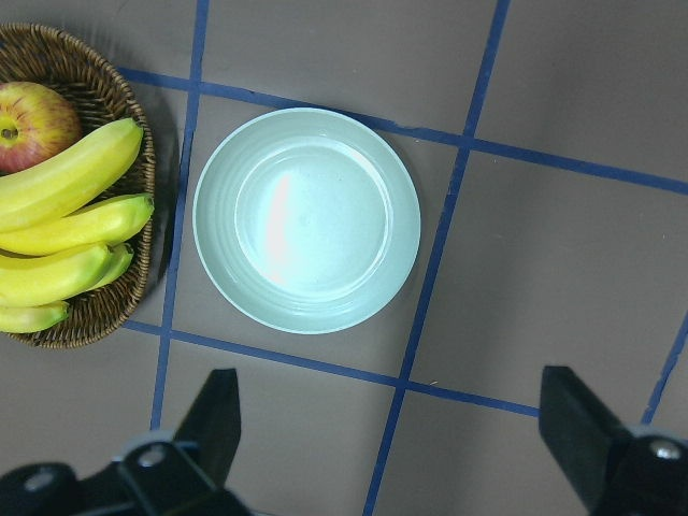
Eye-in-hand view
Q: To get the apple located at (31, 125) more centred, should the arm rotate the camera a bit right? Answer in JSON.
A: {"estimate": "no"}
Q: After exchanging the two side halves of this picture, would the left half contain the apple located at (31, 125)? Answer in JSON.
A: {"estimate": "no"}
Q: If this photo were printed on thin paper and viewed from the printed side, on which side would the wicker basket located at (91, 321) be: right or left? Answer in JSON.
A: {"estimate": "left"}
